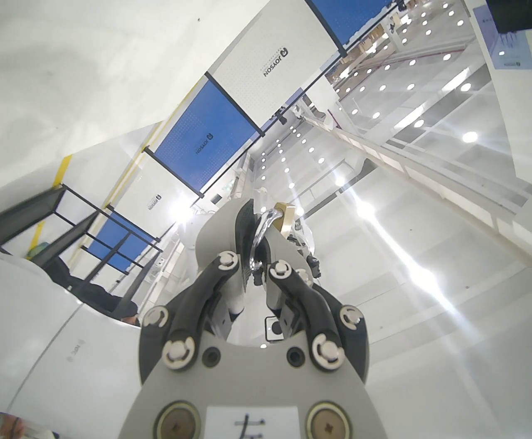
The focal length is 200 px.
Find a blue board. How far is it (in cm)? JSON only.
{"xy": [211, 130], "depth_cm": 316.1}
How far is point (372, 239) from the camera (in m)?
7.802
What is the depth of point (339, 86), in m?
10.448
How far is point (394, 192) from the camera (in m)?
7.957
